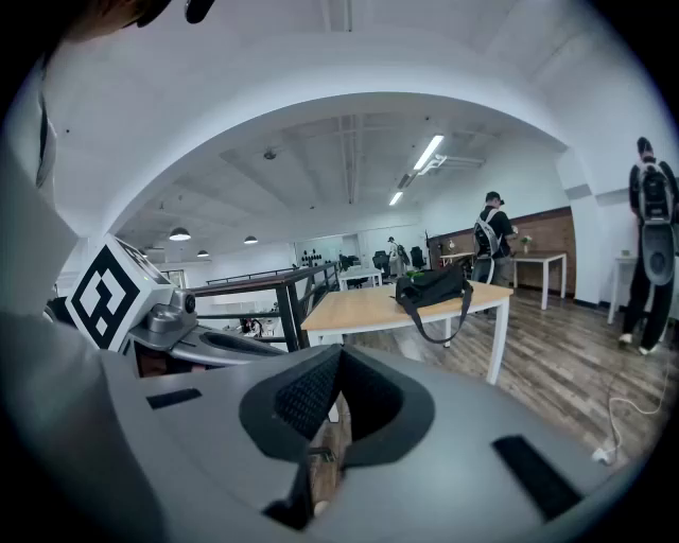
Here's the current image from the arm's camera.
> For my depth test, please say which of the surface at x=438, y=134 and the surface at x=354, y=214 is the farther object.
the surface at x=354, y=214
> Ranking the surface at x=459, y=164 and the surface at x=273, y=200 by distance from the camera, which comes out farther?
the surface at x=273, y=200
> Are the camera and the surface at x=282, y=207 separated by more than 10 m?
no
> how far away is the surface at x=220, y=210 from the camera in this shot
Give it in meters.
4.63 m
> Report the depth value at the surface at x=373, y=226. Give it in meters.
5.82 m
